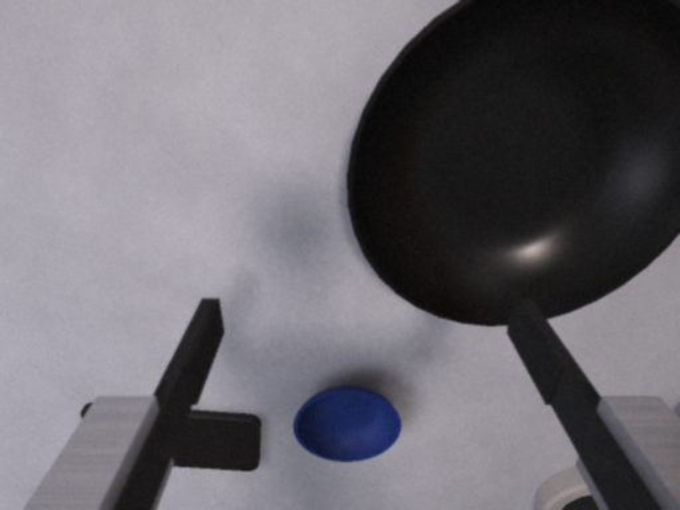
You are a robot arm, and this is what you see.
The 3D distance between pixel column 574, row 286 and the bowl near column 521, row 156 comes to 86 mm.
The 3D distance between pixel column 250, row 225 and the phone near column 217, row 441 comes to 207 mm.
The 3D distance between pixel column 116, row 340 and pixel column 198, row 481 comes to 178 mm.
The 3D distance between pixel column 419, row 283 and pixel column 510, row 497 comes to 302 mm.
